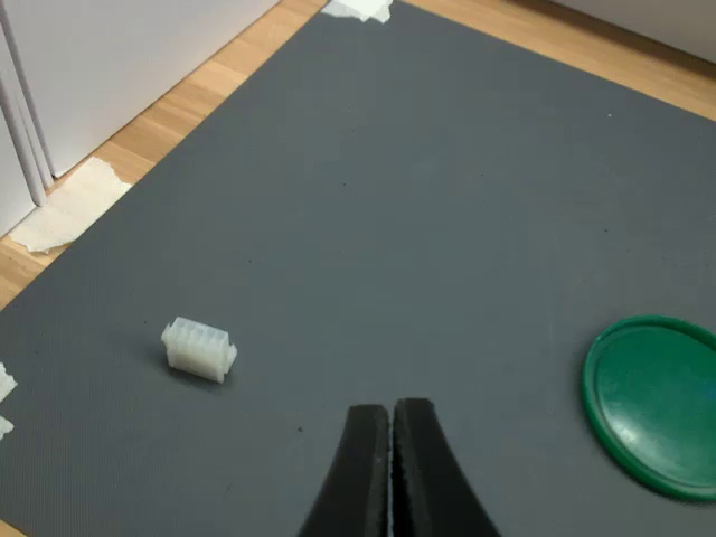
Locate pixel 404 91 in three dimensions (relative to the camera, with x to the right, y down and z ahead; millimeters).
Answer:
(28, -109, 421)

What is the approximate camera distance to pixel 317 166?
0.374 metres

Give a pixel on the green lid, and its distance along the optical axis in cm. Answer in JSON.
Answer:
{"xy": [655, 406], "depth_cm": 30.3}

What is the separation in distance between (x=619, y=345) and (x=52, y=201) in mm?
286

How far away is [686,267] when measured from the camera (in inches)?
13.99

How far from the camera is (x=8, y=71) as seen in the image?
0.292 meters

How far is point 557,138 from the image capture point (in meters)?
0.408

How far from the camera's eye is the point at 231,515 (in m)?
0.257

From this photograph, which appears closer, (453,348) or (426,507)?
(426,507)

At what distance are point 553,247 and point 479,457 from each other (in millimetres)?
126

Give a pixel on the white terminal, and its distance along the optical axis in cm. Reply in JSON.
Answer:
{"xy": [199, 350], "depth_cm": 27.5}

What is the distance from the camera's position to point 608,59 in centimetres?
46.6

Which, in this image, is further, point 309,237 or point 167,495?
point 309,237

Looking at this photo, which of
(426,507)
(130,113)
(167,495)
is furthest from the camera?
(130,113)

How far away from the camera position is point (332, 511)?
0.128m

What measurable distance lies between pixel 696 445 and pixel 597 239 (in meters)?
0.115

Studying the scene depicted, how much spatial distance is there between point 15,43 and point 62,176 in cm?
8.0

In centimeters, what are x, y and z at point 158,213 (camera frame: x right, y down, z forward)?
(-10.1, -2.8, 34.3)

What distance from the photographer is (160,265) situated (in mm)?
323
